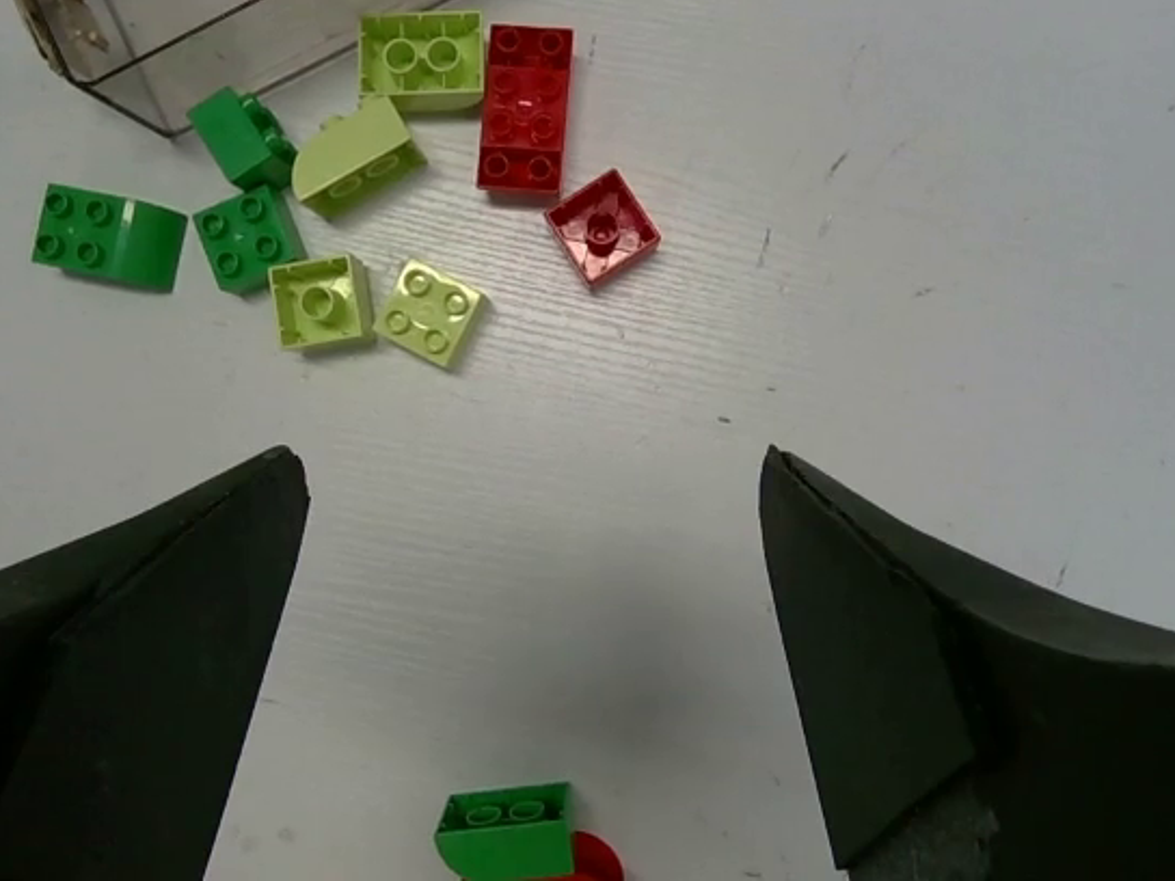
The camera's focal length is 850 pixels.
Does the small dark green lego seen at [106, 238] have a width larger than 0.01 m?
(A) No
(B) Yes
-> B
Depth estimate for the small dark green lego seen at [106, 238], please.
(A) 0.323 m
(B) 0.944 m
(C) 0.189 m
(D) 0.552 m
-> A
